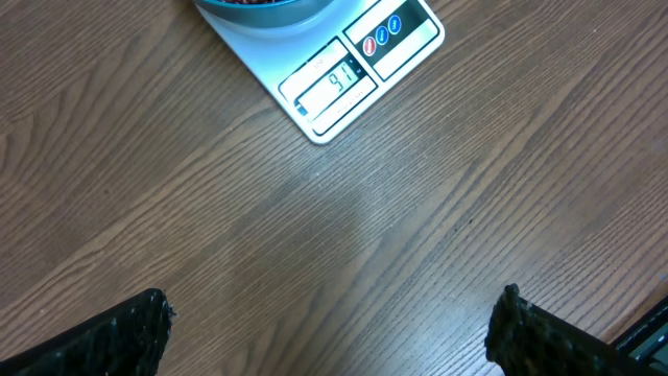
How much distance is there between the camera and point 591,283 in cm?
30.6

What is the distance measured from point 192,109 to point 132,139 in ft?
0.200

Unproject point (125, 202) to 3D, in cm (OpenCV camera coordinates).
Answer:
(-18.8, 1.2, 30.1)

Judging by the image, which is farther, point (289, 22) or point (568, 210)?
point (568, 210)

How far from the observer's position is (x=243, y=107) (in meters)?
0.305

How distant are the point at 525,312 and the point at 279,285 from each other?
9.74 inches

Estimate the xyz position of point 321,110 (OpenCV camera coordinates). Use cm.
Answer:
(-1.1, -6.7, 28.8)

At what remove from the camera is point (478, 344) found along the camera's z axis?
0.996 feet

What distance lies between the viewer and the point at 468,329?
30.4 cm

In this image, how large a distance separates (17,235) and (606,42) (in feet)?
1.851

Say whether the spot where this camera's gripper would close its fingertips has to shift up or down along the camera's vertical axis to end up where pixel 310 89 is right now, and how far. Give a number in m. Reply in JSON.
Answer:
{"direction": "up", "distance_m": 0.118}

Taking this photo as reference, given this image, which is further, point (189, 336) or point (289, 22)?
point (189, 336)

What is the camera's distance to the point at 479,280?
30.5 cm

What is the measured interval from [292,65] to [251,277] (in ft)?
0.614

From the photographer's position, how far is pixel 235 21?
243 millimetres

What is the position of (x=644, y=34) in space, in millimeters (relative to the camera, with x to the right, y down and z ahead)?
(286, -143, 311)

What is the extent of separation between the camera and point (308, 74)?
286 mm

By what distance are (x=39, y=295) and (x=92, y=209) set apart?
0.089 metres

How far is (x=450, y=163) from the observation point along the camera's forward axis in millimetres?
306

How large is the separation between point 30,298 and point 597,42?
1.850 ft

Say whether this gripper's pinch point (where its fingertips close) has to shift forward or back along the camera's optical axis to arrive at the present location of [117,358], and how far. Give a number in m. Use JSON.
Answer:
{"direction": "back", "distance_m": 0.020}

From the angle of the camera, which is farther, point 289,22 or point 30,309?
point 30,309

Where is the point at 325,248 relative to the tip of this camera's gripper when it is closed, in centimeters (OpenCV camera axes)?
(-0.8, 1.9, 20.8)

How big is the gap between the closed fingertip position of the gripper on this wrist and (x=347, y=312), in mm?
221

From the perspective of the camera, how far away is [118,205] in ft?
0.988
